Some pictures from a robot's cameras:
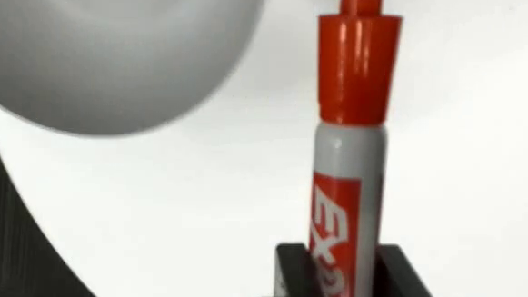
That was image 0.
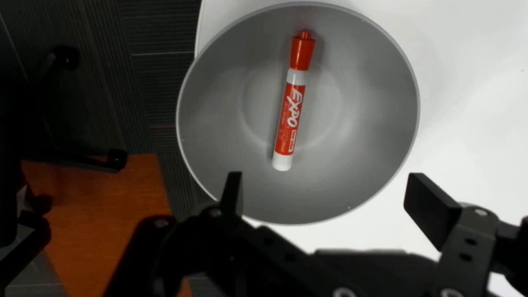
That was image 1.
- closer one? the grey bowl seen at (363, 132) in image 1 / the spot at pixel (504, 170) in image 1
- the grey bowl seen at (363, 132) in image 1
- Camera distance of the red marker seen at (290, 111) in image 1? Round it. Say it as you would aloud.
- twenty-five centimetres
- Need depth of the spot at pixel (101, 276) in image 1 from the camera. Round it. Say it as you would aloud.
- one hundred thirty-nine centimetres
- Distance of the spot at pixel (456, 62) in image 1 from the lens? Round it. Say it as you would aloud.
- twenty-six centimetres
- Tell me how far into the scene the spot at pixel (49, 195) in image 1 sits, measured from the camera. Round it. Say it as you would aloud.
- one hundred eighteen centimetres
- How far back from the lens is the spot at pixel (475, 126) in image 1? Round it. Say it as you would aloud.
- twenty-nine centimetres
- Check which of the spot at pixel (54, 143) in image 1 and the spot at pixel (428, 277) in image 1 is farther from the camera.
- the spot at pixel (54, 143) in image 1
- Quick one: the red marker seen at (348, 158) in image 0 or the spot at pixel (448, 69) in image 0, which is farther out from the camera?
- the spot at pixel (448, 69) in image 0
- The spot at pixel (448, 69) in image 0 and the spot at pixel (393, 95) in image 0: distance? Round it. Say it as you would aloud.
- three centimetres
